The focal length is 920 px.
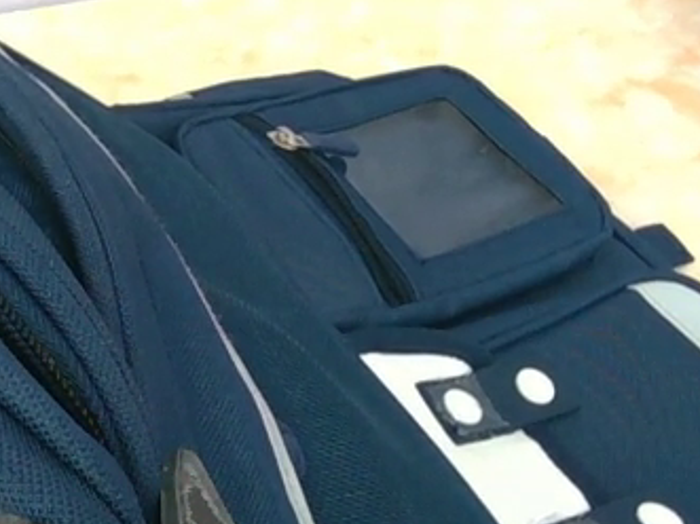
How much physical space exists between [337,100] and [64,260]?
36.1 cm

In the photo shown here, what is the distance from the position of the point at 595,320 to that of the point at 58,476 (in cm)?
32.6

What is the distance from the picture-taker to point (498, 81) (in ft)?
1.79

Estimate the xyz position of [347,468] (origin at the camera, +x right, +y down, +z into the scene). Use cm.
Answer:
(-0.1, 5.6, 25.1)

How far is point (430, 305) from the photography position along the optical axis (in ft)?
1.28

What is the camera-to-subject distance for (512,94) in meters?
0.54

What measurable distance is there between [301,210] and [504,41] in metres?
0.21

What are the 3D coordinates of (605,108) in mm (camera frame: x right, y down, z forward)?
(133, -81, 535)

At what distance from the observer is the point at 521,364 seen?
1.262 feet

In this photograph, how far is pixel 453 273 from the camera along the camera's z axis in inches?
15.98

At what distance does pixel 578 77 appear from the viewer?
55.0 centimetres

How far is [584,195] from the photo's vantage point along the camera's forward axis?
446 mm

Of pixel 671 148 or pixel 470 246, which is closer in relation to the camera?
pixel 470 246

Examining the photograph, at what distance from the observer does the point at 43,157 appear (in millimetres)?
147

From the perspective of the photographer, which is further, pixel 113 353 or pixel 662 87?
pixel 662 87

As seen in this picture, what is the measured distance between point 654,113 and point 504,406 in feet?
0.77

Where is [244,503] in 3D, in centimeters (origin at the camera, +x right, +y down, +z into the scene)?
(-1.8, 4.0, 15.0)

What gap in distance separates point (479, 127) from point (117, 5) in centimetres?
26.0

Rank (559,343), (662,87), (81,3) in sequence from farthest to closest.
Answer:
(81,3) → (662,87) → (559,343)

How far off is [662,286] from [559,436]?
0.315ft

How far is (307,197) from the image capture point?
42.4 cm

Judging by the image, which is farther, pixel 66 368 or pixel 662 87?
pixel 662 87

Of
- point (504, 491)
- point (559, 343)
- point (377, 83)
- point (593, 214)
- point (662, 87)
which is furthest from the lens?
point (662, 87)
